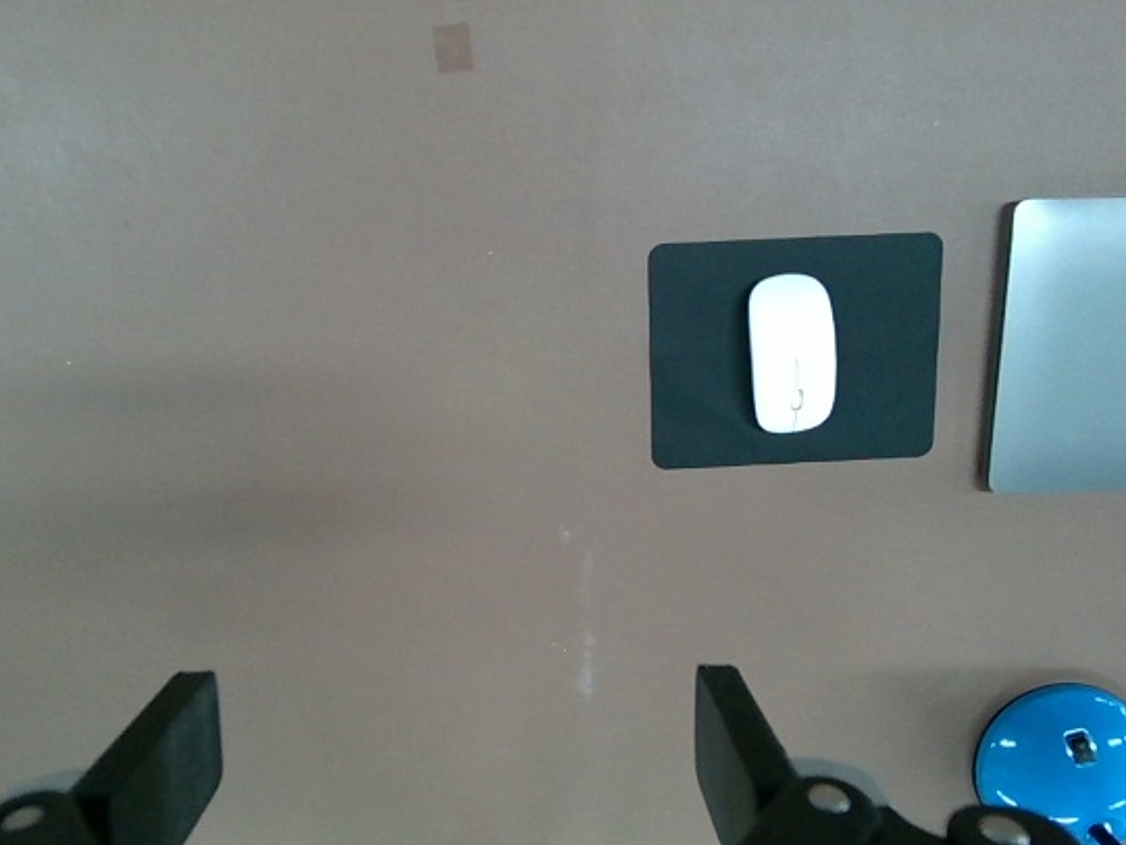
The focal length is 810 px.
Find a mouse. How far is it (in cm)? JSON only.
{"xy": [789, 315], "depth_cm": 55.4}
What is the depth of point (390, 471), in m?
0.58
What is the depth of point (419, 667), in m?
0.61
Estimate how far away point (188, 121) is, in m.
0.54
